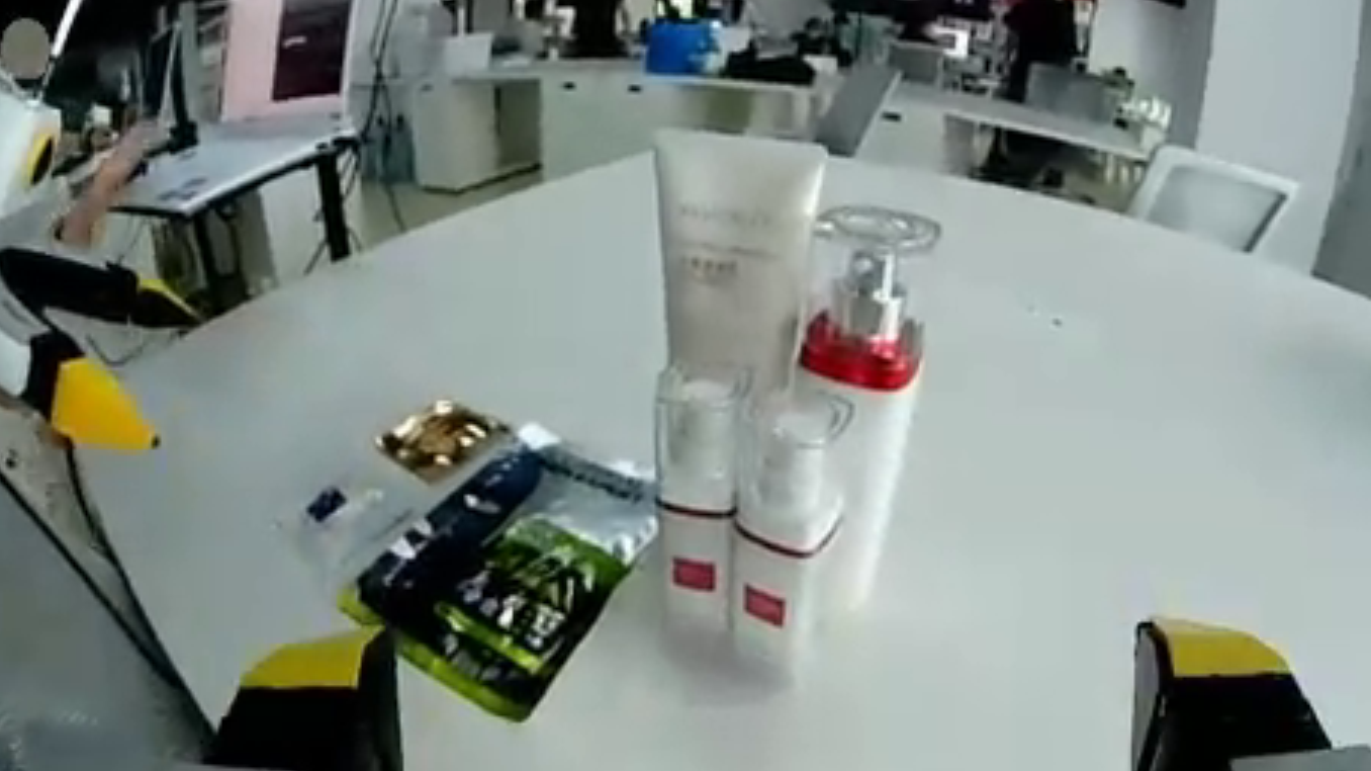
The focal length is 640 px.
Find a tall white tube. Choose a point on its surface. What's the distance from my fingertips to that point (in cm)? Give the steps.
Where the fingertips would meet: pixel (817, 617), depth ≈ 12.8 cm
Tall white tube: pixel (735, 277), depth ≈ 21.7 cm
Forward = object depth - fingertip depth = 21.7 - 12.8 = 8.9 cm
Right of the fingertips ≈ -2.1 cm
Down from the fingertips ≈ -8.1 cm
Distance = √(forward² + right² + down²) = √(8.9² + (-2.1)² + (-8.1)²) = 12.2 cm
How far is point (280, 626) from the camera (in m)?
0.213
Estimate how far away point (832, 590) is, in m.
0.247
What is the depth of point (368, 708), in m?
0.073
